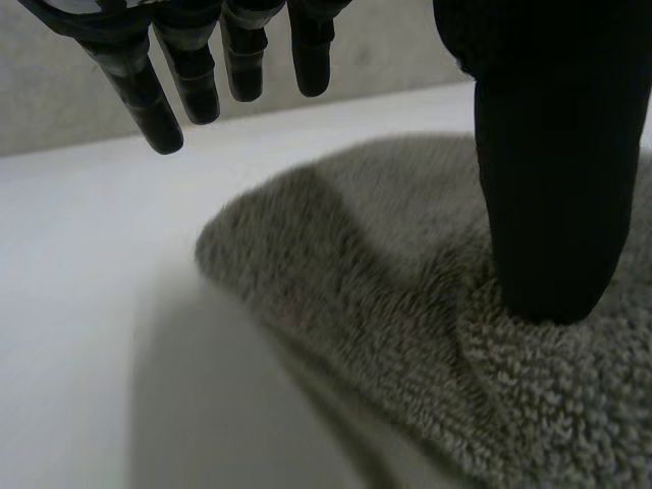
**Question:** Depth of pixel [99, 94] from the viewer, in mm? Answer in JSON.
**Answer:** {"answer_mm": 579}

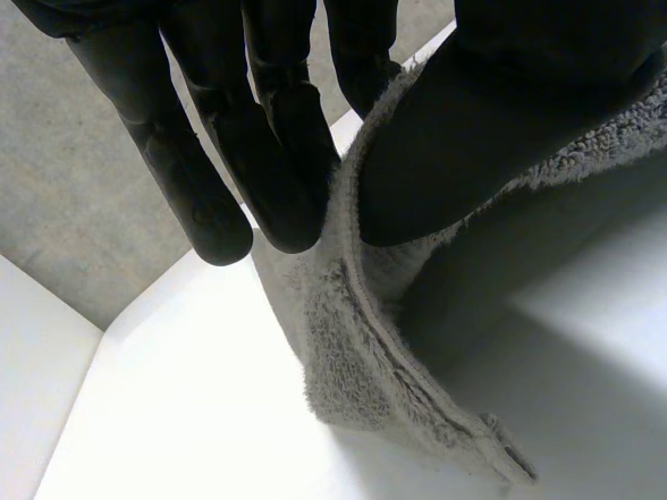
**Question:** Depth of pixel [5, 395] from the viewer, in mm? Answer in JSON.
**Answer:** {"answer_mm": 423}

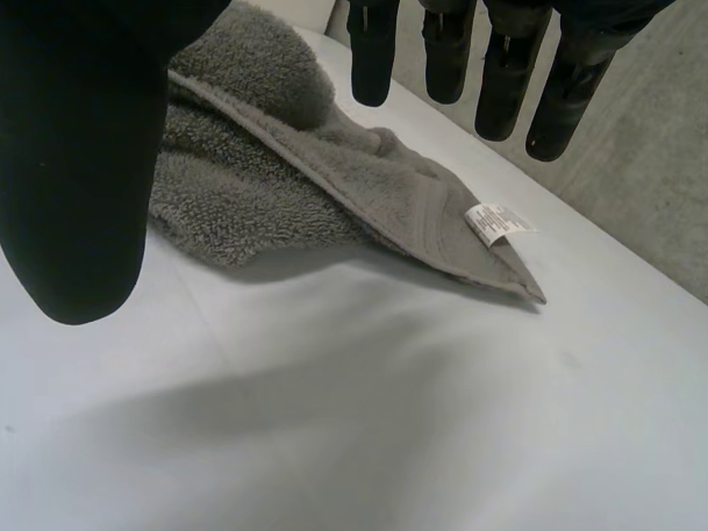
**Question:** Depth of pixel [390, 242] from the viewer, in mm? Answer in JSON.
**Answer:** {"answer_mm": 265}

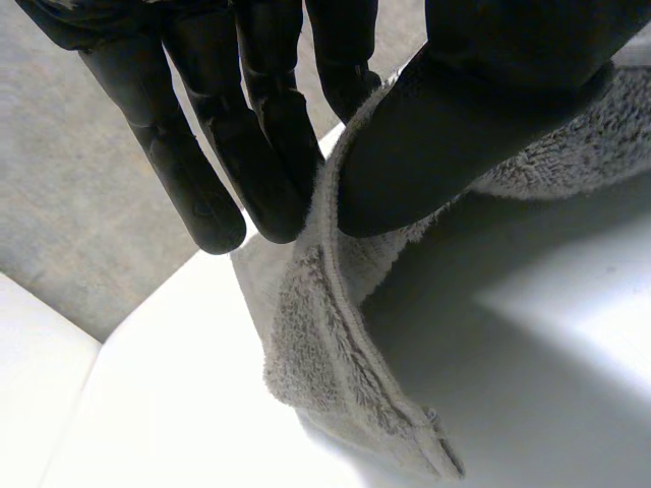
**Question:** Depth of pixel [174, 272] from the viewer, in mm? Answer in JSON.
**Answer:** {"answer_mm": 656}

